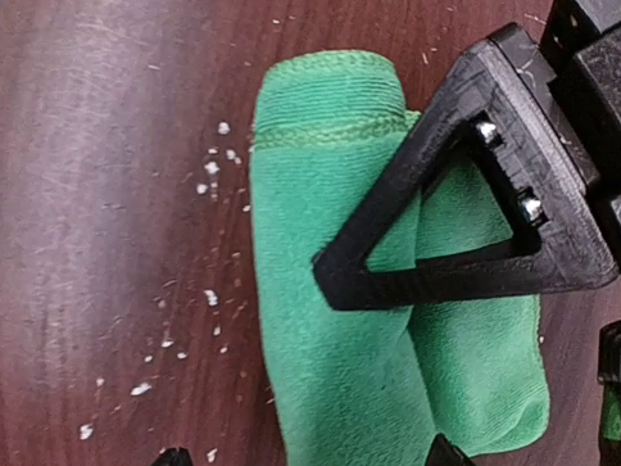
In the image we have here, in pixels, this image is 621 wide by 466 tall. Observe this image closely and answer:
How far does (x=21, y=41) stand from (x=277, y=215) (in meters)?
0.124

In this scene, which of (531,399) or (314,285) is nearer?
(314,285)

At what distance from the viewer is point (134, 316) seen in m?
0.150

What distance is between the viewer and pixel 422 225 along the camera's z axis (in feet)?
0.446

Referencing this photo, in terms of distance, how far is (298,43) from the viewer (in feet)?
0.516

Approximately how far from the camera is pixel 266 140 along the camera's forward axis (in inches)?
4.94

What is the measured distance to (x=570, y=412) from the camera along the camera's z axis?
0.209m

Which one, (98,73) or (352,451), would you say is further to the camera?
(98,73)

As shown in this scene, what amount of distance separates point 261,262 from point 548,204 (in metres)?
0.082

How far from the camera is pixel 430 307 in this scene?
15.2 centimetres

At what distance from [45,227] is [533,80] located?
16.2cm

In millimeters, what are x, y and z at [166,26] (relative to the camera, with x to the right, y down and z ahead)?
(-54, -78, 145)

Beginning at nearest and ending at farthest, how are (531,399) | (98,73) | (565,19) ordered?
1. (565,19)
2. (98,73)
3. (531,399)

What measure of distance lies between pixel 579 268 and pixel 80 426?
7.11 inches

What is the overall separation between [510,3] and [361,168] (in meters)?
0.142

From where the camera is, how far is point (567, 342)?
0.202 metres

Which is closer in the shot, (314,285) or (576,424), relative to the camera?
(314,285)

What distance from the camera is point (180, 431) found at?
157mm

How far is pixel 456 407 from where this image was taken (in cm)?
15.3

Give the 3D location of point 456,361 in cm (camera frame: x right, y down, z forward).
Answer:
(5.5, 4.8, 15.2)

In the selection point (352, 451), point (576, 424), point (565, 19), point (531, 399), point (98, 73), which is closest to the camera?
point (565, 19)

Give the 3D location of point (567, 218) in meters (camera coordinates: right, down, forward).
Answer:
(0.059, -0.003, 0.088)

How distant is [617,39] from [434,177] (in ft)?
0.216
